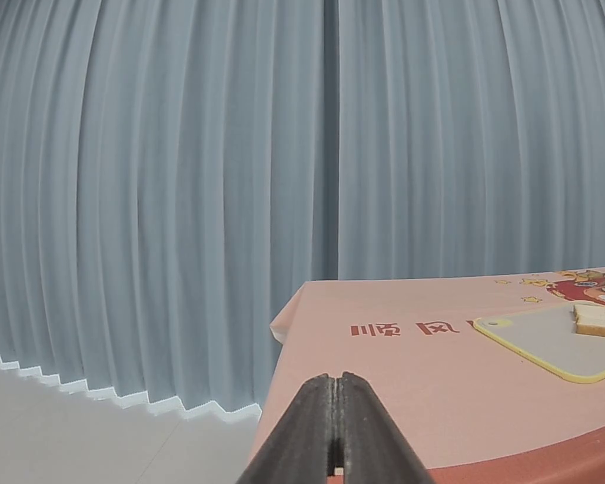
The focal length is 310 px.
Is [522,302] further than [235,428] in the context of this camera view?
No

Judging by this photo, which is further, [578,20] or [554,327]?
[578,20]

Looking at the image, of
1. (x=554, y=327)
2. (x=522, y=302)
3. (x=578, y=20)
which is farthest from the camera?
(x=578, y=20)

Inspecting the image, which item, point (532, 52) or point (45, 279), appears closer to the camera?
point (532, 52)

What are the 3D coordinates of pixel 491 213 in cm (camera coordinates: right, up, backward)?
(77.8, 11.1, -113.3)

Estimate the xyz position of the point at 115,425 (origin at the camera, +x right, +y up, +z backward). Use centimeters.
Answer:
(-80.7, -79.2, -110.8)

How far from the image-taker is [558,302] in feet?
1.417

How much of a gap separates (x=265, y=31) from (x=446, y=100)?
82.5 centimetres

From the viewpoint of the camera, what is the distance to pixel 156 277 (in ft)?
4.178

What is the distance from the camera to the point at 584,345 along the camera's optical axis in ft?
0.856

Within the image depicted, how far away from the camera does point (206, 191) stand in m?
1.234

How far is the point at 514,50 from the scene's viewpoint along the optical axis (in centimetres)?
106.0

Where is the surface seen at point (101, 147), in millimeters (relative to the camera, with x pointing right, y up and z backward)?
(-913, 411, -1216)

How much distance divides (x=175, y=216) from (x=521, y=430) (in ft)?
4.186

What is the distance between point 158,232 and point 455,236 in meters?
1.245

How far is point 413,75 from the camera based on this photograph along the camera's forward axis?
44.63 inches

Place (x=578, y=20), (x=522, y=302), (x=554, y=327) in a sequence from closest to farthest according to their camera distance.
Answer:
1. (x=554, y=327)
2. (x=522, y=302)
3. (x=578, y=20)

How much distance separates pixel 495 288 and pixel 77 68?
1910 millimetres

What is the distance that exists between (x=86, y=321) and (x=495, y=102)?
2.130m

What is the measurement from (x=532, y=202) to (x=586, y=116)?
1.798ft

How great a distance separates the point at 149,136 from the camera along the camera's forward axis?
121.8cm

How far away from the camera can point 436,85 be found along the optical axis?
1101 millimetres

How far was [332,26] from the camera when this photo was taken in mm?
1126
